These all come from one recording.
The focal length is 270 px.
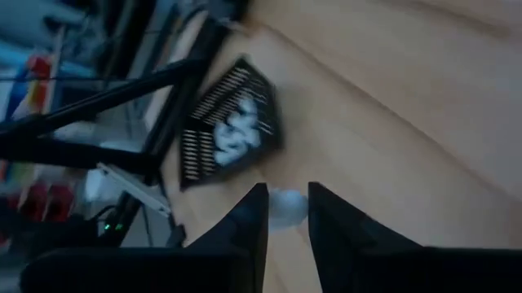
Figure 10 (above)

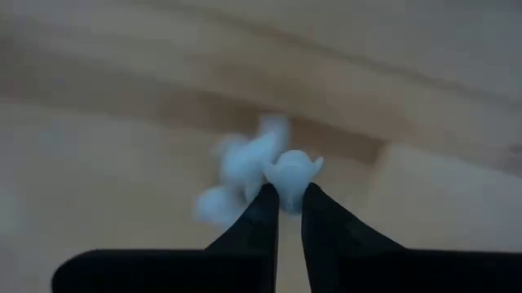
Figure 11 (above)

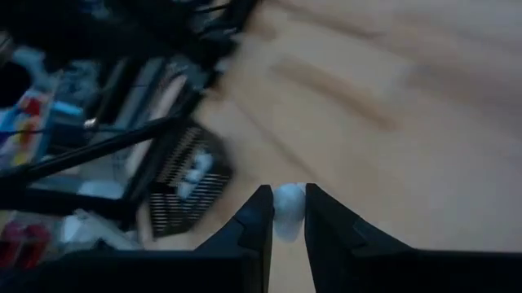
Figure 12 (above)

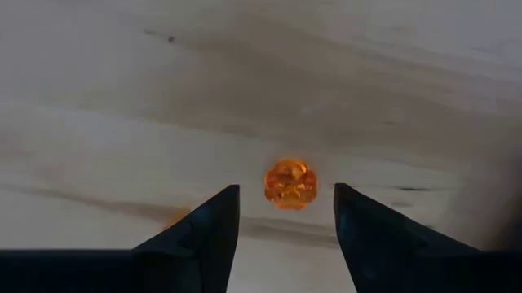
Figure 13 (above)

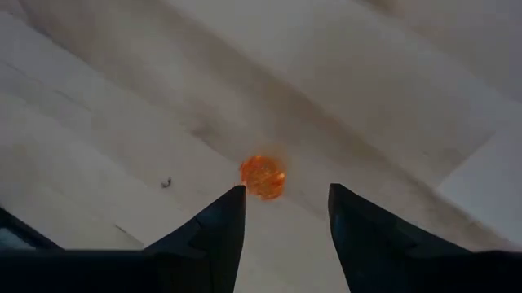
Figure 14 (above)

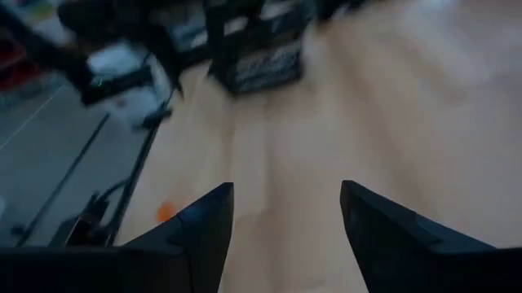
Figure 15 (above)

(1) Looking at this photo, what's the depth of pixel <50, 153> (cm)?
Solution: 219.7 cm
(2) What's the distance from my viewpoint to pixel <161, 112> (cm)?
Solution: 51.4 cm
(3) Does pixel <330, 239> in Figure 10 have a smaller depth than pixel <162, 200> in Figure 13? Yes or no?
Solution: Yes
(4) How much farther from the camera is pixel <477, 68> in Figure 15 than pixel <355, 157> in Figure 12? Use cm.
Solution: 7.1 cm
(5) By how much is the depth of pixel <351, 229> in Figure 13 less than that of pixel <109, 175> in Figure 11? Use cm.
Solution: 3.0 cm
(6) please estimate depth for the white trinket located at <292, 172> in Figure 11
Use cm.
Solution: 11.2 cm
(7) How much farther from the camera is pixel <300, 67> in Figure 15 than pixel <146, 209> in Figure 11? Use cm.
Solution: 29.6 cm
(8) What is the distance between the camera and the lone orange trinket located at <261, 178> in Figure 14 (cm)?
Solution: 13.6 cm
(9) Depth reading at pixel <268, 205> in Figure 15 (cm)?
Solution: 28.1 cm
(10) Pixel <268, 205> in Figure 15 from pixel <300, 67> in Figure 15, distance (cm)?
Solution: 24.0 cm
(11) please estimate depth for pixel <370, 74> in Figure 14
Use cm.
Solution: 10.9 cm
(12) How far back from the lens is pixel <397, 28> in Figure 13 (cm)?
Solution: 9.3 cm
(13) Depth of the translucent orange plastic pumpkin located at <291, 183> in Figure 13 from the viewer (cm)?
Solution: 11.4 cm
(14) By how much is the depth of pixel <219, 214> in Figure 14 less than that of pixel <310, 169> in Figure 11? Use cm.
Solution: 3.8 cm
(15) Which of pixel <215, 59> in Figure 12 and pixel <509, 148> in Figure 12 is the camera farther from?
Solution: Pixel <215, 59> in Figure 12
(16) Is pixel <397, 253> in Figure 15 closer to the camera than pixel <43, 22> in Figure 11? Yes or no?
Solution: Yes
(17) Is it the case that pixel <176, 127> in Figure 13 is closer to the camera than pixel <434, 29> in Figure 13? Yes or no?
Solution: No
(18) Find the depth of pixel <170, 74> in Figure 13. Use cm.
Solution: 10.3 cm
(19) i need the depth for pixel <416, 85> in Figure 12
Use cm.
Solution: 22.2 cm
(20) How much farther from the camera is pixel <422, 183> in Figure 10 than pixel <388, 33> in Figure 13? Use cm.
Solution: 8.9 cm
